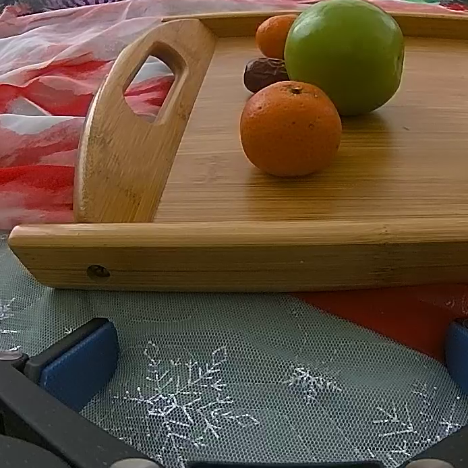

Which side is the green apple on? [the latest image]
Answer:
Right.
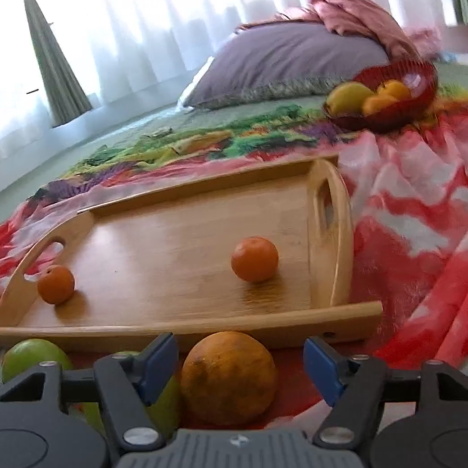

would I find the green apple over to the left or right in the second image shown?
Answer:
Left.
